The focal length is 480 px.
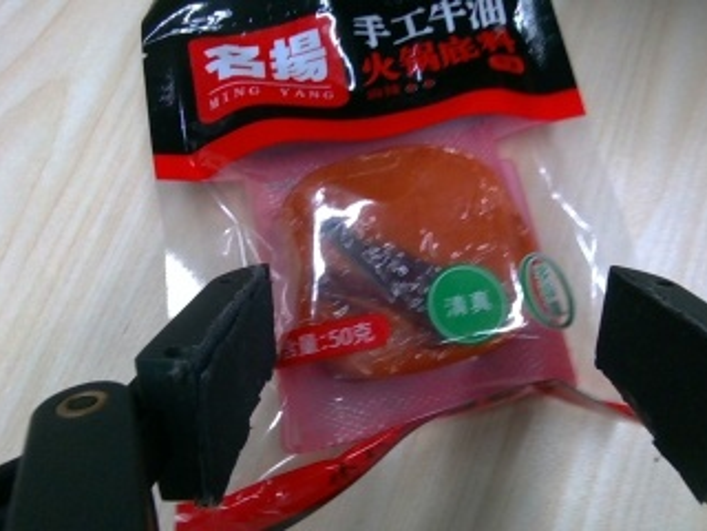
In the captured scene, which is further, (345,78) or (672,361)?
(345,78)

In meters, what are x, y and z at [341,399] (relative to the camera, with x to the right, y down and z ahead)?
(-0.002, 0.029, 0.104)

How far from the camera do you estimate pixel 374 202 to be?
111 mm

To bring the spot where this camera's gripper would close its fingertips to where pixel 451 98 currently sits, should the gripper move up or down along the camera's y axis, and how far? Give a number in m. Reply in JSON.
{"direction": "up", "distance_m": 0.053}

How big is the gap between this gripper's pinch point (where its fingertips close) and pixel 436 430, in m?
0.034

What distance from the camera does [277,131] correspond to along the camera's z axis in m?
0.127

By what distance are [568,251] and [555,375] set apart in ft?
0.140

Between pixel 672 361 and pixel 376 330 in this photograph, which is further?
pixel 376 330

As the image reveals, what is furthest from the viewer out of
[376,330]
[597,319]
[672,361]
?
[597,319]

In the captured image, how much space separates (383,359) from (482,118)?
0.071m

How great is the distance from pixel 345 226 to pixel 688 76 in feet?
0.396

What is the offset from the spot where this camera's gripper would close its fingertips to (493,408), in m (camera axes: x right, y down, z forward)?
(0.016, 0.029, 0.007)

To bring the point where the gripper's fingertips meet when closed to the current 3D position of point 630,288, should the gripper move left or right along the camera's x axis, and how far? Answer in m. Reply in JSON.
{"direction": "right", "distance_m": 0.029}

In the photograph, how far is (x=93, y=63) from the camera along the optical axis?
5.91 inches

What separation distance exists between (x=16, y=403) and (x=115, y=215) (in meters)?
0.053

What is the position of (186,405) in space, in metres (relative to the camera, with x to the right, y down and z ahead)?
(-0.022, 0.019, 0.065)

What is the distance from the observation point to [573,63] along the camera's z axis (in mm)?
142

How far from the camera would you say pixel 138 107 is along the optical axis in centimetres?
14.6

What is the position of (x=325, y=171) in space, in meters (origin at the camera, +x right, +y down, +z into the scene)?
(-0.006, -0.023, 0.118)

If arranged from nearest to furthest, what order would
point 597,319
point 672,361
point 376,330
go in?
1. point 672,361
2. point 376,330
3. point 597,319

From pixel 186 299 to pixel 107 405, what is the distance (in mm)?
69

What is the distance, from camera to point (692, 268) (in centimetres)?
12.5

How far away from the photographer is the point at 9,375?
0.420 ft

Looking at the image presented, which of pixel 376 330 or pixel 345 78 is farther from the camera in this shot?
pixel 345 78

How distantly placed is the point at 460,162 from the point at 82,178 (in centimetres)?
10.5

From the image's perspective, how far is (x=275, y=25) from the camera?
5.46 inches

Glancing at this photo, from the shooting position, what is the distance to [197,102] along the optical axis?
0.132 metres
